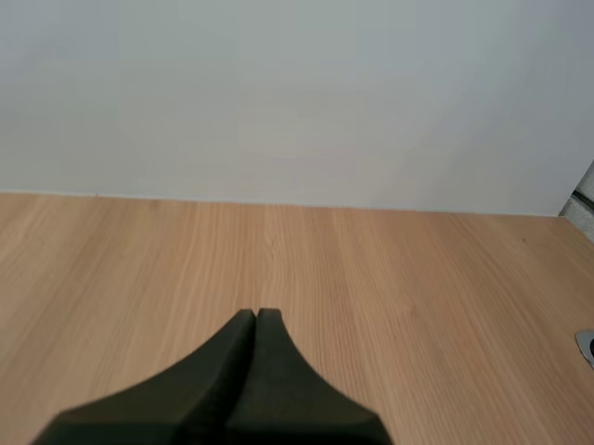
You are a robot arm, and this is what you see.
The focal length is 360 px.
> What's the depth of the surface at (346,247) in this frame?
39.5 cm
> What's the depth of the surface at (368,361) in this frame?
28.9 cm
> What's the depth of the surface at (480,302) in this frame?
35.2 cm
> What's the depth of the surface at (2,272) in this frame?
32.1 cm
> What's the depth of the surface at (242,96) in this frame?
36.4 cm
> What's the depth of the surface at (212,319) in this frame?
30.5 cm
